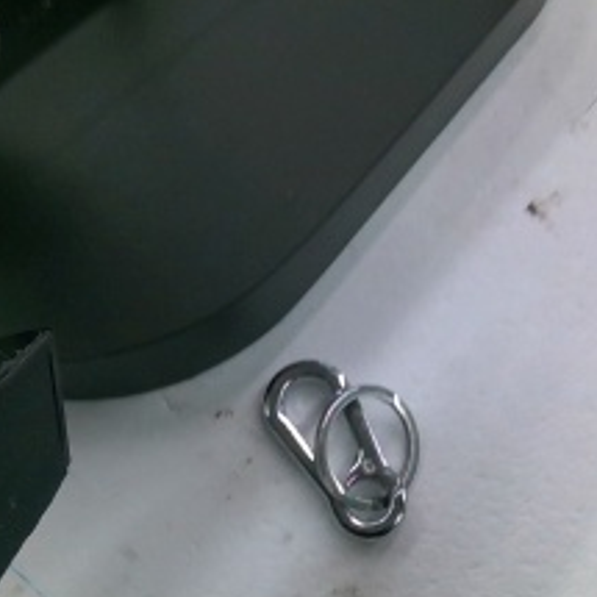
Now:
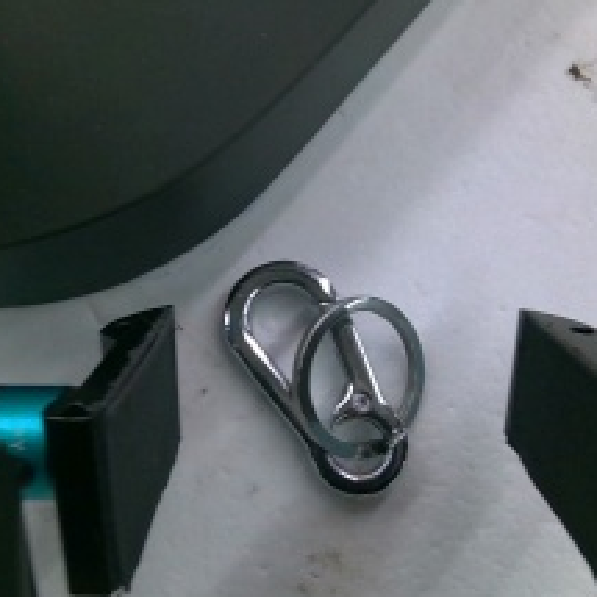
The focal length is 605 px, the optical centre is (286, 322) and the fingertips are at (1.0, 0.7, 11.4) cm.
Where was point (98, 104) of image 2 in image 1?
[170, 246]
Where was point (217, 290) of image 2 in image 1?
[259, 382]
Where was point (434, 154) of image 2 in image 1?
[423, 275]
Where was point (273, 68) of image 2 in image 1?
[300, 215]
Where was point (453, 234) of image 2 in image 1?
[440, 336]
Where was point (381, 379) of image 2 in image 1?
[385, 449]
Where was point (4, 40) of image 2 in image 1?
[102, 202]
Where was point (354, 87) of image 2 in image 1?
[360, 228]
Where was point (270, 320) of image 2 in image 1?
[299, 405]
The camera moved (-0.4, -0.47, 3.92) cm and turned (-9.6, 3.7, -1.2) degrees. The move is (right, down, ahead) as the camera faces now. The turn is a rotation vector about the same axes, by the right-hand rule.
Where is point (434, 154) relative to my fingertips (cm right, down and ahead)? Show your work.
In image 1: (423, 275)
Lens distortion: small
Without the rotation = (423, 275) rotated by (9.6, -3.7, 1.2) degrees = (388, 174)
Parallax in x = 388 - 434 = -46 px
Pixels from centre = 388 - 286 = 102 px
Depth = (focal length · move right - pixels from centre · move ahead) / parallax = (605 · (-0.4) - 102 · 3.92) / (-46) = (-242 - 399.84) / (-46) = -641.84 / (-46) = 14.0 cm
Right of the camera = (x - centre x) · depth / focal length = (434 - 286) · 14.0 / 605 = 3.4 cm
Down from the camera = (y - centre y) · depth / focal length = (154 - 322) · 14.0 / 605 = -3.9 cm
From the fingertips = (right, down, depth) - fingertips = (3.4, -3.9, 14.0) - (1.0, 0.7, 11.4) = (2.4, -4.6, 2.6) cm
Would the fingertips close on that exact spot? no
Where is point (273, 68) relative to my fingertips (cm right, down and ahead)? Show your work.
In image 1: (300, 215)
Lens distortion: small
Without the rotation = (300, 215) rotated by (9.6, -3.7, 1.2) degrees = (264, 106)
Parallax in y = 106 - 68 = 38 px
Pixels from centre = 106 - 322 = -216 px
Depth = (focal length · move down - pixels from centre · move ahead) / parallax = (605 · (-0.47) - (-216) · 3.92) / 38 = (-284.35 - (-846.72)) / 38 = 562.37 / 38 = 14.8 cm
Right of the camera = (x - centre x) · depth / focal length = (273 - 286) · 14.8 / 605 = -0.3 cm
Down from the camera = (y - centre y) · depth / focal length = (68 - 322) · 14.8 / 605 = -6.2 cm
From the fingertips = (right, down, depth) - fingertips = (-0.3, -6.2, 14.8) - (1.0, 0.7, 11.4) = (-1.3, -6.9, 3.4) cm
Would the fingertips close on that exact spot? no
